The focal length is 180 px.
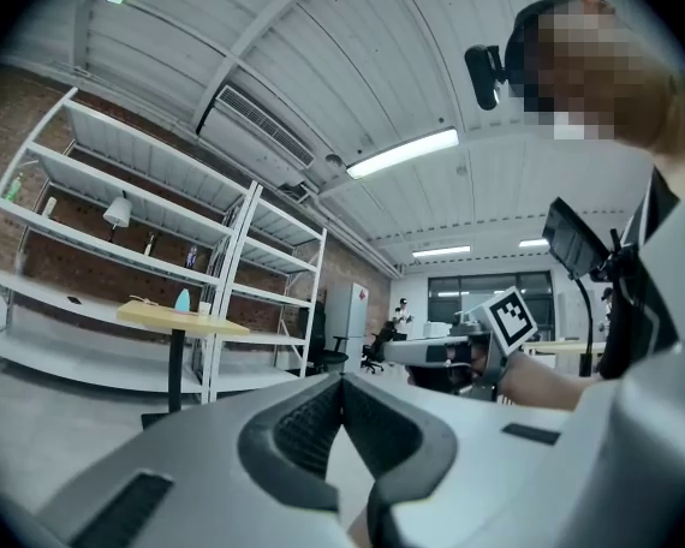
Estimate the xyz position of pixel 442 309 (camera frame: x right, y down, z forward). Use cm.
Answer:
(273.7, 95.0, 451.3)

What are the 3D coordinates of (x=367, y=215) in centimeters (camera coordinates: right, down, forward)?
(45.5, -109.3, 330.7)

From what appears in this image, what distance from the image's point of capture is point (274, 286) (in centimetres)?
233.1

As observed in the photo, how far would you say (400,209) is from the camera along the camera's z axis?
9.742 ft

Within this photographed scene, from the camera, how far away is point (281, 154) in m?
1.879

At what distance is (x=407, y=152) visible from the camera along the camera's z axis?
5.085ft

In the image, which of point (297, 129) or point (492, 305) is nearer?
point (492, 305)

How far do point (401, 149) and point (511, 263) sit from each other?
4.331 m

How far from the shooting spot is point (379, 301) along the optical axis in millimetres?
4734

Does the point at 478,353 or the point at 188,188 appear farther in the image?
the point at 188,188

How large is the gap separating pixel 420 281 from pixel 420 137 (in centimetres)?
416.2

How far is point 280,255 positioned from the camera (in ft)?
5.649

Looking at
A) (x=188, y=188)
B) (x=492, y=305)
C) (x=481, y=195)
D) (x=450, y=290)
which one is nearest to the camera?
(x=492, y=305)

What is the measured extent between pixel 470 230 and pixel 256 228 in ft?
11.440

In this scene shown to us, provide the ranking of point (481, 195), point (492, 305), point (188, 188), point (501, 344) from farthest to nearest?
point (481, 195) > point (188, 188) > point (492, 305) > point (501, 344)

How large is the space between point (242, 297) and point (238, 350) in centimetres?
61.1

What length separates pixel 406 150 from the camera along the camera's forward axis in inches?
60.69

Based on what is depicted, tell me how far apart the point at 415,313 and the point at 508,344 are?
5.087m

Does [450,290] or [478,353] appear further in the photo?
[450,290]

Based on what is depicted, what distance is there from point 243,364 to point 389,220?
321.9cm

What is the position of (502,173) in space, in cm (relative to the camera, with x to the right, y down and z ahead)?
(208.2, -135.4, 175.2)

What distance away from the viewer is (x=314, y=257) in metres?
2.190

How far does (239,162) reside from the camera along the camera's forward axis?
1.905 m
